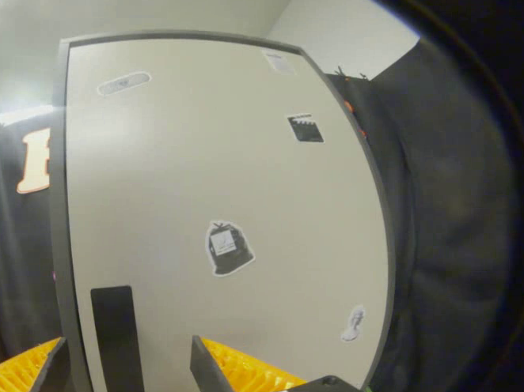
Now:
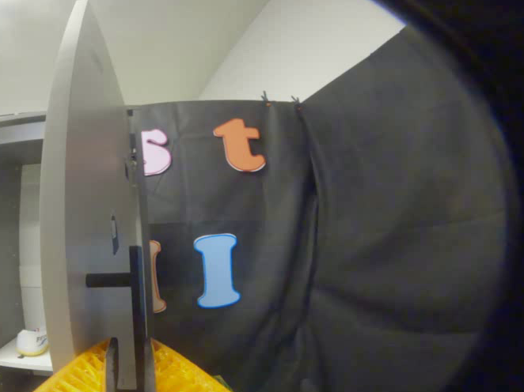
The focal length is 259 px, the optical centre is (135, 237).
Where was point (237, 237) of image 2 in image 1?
hidden
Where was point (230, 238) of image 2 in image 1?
hidden
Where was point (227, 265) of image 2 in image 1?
hidden
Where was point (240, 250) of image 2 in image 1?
hidden
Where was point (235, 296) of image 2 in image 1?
hidden
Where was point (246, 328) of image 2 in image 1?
hidden
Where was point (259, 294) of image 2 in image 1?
hidden
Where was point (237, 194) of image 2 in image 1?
hidden
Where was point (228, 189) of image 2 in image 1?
hidden
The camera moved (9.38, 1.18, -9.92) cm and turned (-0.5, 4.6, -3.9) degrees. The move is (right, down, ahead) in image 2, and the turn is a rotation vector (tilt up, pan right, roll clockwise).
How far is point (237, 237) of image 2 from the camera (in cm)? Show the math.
Same point in image 1: hidden, so can't triangulate
Depth by eye ~ 87.0 cm
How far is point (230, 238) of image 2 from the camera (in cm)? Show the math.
Same point in image 1: hidden, so can't triangulate
Depth by eye ~ 87.6 cm
